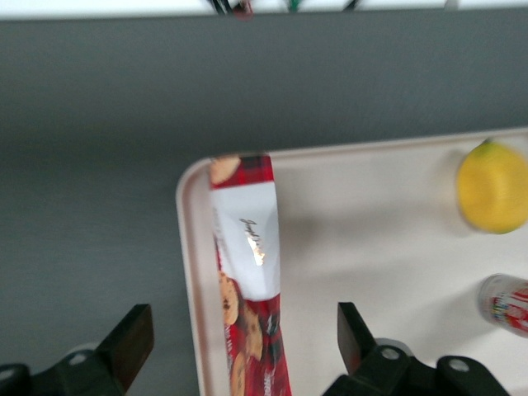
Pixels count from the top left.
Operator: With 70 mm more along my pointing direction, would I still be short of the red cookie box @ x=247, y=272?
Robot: no
